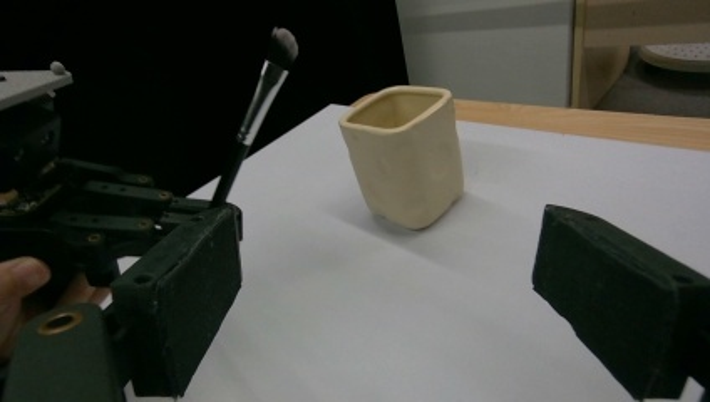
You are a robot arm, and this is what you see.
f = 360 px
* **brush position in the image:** <255, 108>
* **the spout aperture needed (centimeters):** No spout visible
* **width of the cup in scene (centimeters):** 10
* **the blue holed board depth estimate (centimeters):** Not found
